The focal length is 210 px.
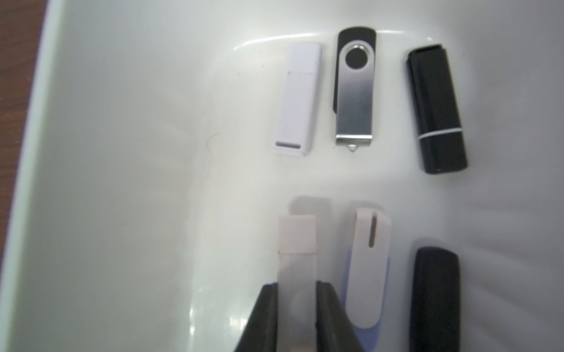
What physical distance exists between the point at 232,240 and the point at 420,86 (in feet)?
0.40

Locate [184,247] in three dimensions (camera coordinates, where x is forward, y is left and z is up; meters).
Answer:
(0.122, 0.055, -0.038)

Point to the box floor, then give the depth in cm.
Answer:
(244, 188), 12.1 cm

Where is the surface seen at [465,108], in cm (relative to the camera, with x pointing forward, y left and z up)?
(9.6, -8.5, 2.9)

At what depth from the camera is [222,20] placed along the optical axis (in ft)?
0.37

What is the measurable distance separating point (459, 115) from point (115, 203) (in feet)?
0.52

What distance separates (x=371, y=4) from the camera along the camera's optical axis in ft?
0.33

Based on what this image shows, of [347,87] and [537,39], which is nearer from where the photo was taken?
[537,39]

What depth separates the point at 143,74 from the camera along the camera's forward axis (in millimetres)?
98

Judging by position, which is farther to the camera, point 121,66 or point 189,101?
point 189,101

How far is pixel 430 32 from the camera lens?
0.333 ft

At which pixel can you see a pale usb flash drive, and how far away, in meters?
(299, 248), 0.089 meters

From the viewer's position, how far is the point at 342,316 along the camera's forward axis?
69 millimetres

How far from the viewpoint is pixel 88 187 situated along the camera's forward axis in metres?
0.08

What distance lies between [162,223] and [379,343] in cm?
12.2

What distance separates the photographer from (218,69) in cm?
12.8

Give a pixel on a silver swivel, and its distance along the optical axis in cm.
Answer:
[354, 91], 10.6 cm

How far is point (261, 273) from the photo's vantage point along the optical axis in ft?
0.38

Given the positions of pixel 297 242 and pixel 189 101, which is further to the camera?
pixel 189 101

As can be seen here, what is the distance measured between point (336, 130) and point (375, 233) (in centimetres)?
5.1
